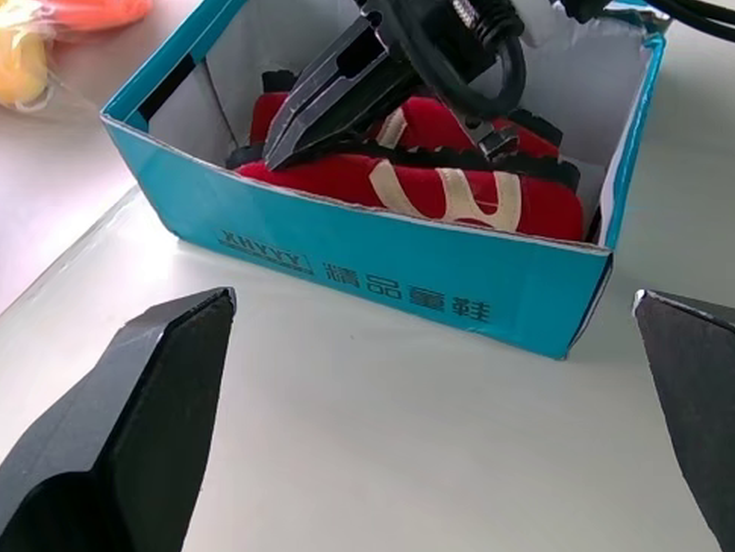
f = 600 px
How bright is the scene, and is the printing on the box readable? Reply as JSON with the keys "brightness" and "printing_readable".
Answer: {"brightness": "bright", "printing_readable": true}
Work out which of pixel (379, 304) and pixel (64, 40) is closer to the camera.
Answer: pixel (379, 304)
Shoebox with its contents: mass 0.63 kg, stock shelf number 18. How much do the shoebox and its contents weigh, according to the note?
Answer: The shoebox and its contents have a mass of 0.63 kg.
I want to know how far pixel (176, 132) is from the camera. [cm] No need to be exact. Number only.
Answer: 29
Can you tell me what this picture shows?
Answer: A black robotic gripper reaches into an open blue shoebox holding red shoes with cream trim, while the dark jaws of another gripper frame the view from both sides.
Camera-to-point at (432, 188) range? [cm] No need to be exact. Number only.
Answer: 25
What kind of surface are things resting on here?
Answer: A smooth, pale tabletop-like surface
